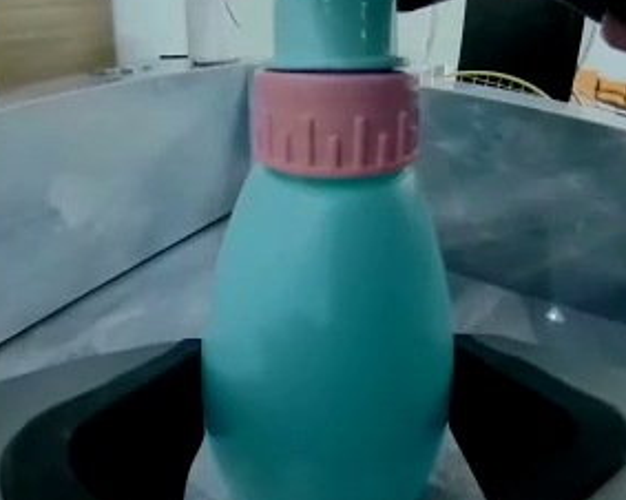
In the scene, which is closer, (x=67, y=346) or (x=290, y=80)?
(x=290, y=80)

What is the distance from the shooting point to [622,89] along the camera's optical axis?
2432mm

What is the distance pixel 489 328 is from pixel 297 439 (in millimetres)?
173

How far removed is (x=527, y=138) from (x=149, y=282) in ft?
0.886

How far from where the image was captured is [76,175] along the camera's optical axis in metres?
0.178

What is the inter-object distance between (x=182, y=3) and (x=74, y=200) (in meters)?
0.282

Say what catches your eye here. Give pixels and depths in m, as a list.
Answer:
- ribbed pink collar [337, 125]: 0.048 m
- teal spray bottle [326, 346]: 0.060 m

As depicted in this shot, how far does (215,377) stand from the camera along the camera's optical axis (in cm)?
7.3

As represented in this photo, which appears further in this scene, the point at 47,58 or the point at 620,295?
the point at 47,58

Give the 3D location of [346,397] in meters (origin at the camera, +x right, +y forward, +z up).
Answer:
(0.006, 0.063, -0.028)

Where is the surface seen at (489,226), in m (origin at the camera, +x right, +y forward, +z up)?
(0.118, 0.206, 0.012)

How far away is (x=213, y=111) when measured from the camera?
245mm

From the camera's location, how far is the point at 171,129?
0.221m

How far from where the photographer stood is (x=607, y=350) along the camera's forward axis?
0.558 feet

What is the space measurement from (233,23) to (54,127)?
0.168 meters

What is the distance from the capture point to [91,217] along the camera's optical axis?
19.9 cm

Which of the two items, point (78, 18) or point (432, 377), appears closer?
point (432, 377)

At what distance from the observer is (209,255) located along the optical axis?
0.266 metres
